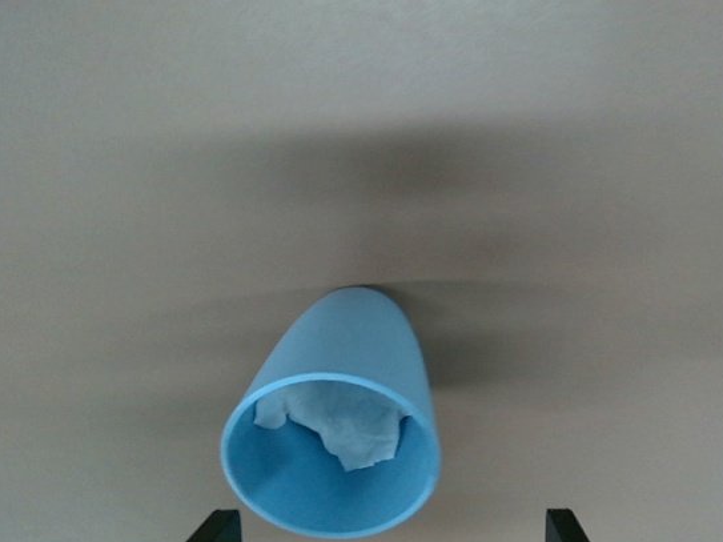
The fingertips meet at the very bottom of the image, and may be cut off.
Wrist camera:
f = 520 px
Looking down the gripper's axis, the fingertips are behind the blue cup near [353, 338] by 3.9 centimetres.
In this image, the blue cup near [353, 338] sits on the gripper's left.
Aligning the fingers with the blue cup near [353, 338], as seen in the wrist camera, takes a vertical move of 5.4 centimetres up.
